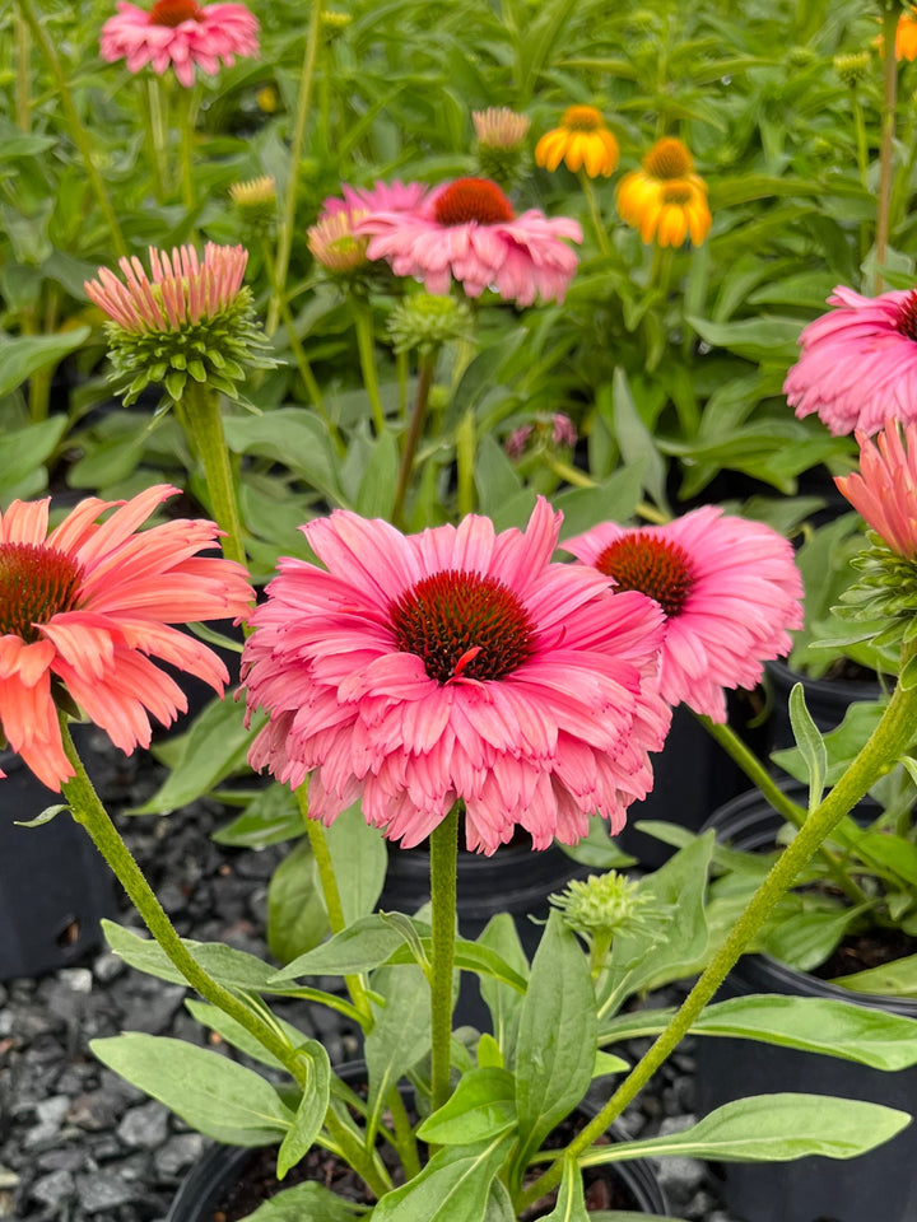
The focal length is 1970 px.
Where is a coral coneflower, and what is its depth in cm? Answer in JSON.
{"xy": [456, 680], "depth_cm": 44.6}
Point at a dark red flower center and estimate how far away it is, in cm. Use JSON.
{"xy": [462, 626], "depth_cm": 46.1}
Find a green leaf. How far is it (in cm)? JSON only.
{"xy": [553, 1038], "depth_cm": 52.8}
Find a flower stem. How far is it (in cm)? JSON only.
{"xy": [443, 952], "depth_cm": 48.2}
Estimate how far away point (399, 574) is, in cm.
49.3
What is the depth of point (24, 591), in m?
0.432
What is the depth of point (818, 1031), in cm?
50.9
